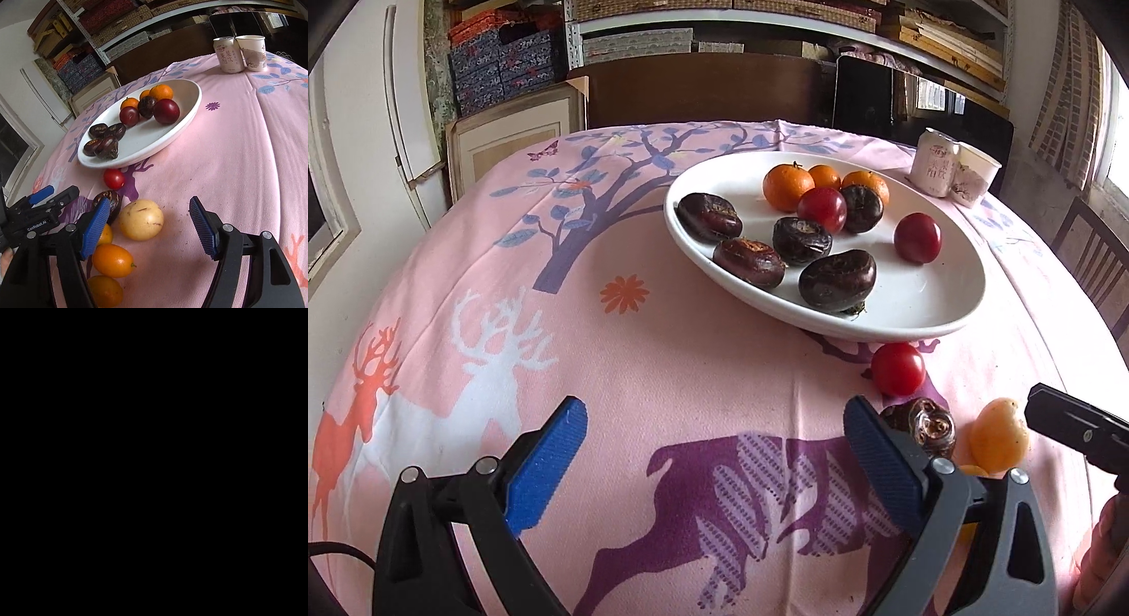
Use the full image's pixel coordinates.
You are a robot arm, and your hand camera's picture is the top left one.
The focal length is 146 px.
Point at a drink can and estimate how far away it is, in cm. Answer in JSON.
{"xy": [228, 55], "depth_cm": 22.8}
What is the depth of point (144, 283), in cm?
10.0
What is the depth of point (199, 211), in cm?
9.3
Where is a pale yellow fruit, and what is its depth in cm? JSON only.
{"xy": [141, 219], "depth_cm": 12.2}
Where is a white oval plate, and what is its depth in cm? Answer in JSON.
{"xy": [187, 118], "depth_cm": 16.5}
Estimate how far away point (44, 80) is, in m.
1.050
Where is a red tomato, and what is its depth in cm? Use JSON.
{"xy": [114, 178], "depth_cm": 18.6}
